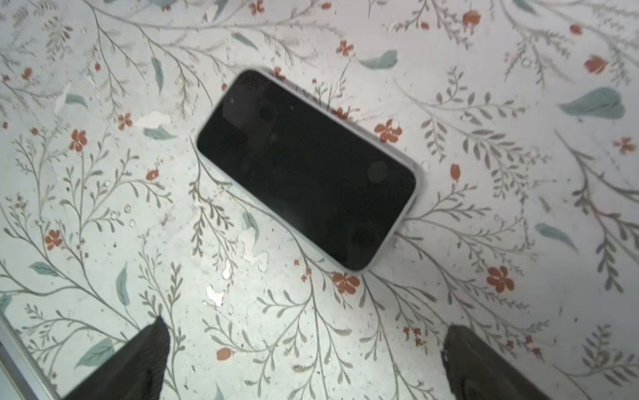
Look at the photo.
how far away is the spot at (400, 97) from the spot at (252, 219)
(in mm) 130 millimeters
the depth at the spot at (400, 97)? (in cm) The camera is 19.8 centimeters from the spot at (400, 97).
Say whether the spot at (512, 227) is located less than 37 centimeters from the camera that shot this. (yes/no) yes
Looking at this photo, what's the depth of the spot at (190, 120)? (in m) The camera is 0.223 meters from the spot at (190, 120).
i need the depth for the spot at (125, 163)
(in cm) That's 22.6 centimeters.
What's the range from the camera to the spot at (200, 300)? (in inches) I'd estimate 7.9 inches.
